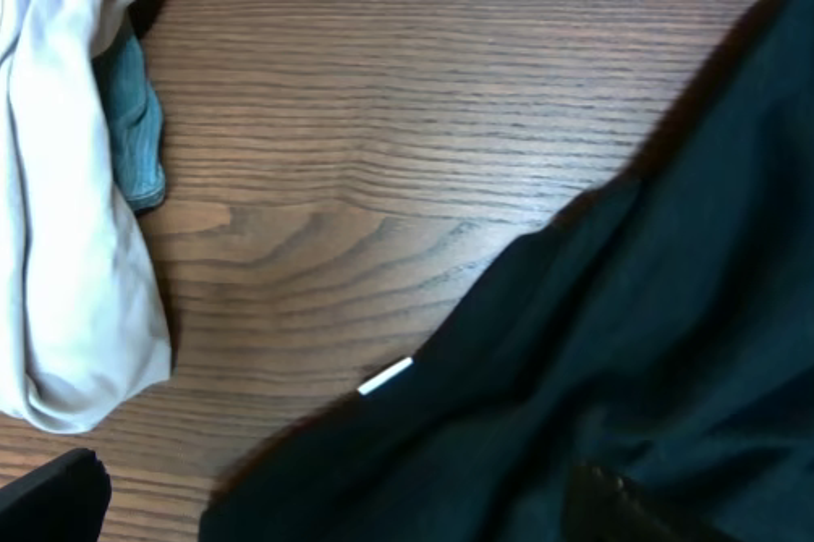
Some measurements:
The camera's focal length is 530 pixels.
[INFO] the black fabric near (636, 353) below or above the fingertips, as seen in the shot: above
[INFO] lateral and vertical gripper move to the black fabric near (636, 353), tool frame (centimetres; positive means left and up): -11.4, -3.5
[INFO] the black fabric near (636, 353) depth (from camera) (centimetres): 19.6
